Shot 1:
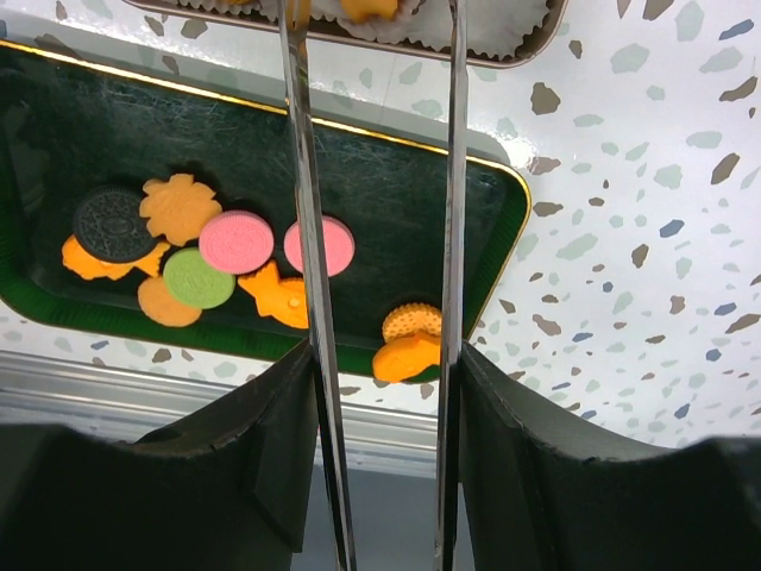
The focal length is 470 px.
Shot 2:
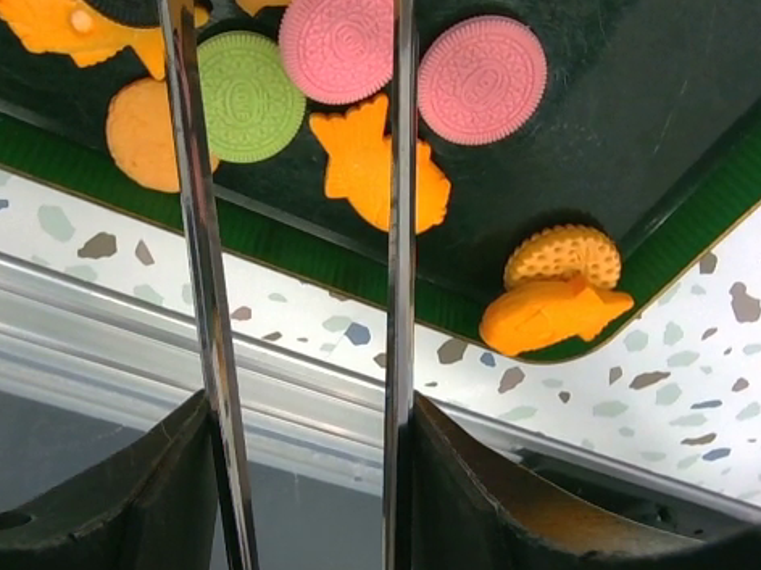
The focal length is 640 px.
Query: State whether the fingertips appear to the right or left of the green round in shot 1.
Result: Right.
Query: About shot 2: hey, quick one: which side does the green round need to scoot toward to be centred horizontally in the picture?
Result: Right.
